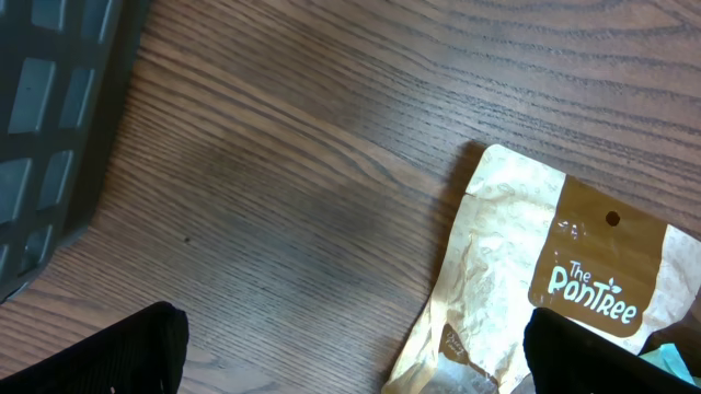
**Question:** So how far away from us is point [32, 311] in this picture?
Options: 11 centimetres | 22 centimetres
**Answer:** 22 centimetres

**Question:** How far is point [307, 215] from me, looking through this camera?
Options: 54 centimetres | 20 centimetres | 33 centimetres | 13 centimetres
**Answer:** 20 centimetres

**Question:** Which sits in front relative to the camera, point [310, 198] or the pouch near [548, 273]?
Options: the pouch near [548, 273] | point [310, 198]
**Answer:** the pouch near [548, 273]

**Question:** How far off is point [622, 85] from whoever took this picture?
Options: 32 centimetres | 11 centimetres | 19 centimetres
**Answer:** 19 centimetres

